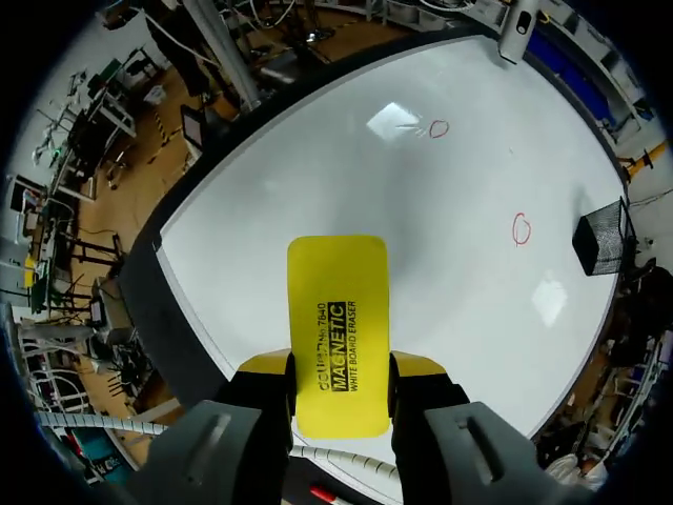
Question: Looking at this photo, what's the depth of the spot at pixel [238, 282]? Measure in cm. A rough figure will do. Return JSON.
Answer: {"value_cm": 21}

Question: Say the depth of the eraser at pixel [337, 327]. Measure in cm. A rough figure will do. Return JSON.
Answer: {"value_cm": 9}

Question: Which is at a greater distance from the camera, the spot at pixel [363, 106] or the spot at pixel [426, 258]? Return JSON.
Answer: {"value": "spot at pixel [363, 106]"}

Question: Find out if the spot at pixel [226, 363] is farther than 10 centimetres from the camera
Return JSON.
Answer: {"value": true}

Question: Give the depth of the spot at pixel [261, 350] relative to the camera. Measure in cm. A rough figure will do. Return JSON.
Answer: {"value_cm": 20}

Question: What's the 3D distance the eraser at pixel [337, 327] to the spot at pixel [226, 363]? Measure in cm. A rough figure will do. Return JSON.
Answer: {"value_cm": 19}

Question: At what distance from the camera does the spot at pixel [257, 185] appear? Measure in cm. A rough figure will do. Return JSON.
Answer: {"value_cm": 23}

